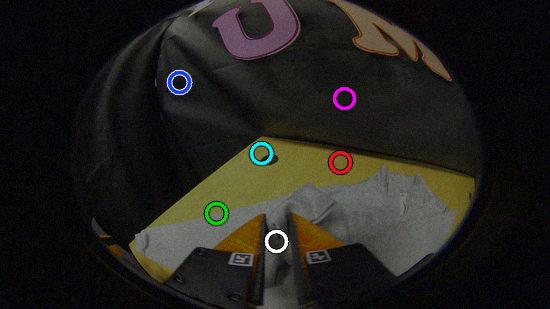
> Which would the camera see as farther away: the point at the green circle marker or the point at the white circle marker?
The point at the green circle marker is more distant.
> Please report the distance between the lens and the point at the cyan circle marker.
Its depth is about 41.8 cm.
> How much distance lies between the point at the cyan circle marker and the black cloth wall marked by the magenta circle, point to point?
Close to 29.6 cm.
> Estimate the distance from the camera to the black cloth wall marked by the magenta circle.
That's 28.7 cm.
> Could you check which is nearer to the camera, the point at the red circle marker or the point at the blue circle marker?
The point at the red circle marker is the nearer one.
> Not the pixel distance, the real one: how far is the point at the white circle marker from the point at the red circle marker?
Estimated: 27.3 cm.
